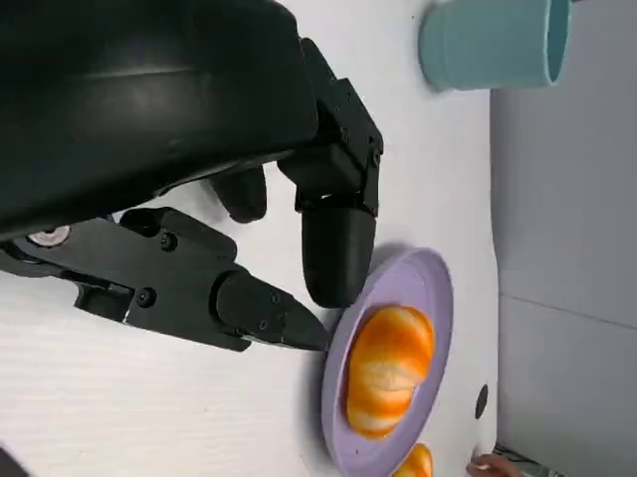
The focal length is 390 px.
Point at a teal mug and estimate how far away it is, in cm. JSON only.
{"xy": [476, 44], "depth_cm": 27.9}
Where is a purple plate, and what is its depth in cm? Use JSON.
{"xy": [412, 278], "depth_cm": 34.9}
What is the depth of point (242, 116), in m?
0.068
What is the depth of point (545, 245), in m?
0.504
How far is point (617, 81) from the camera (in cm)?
39.2
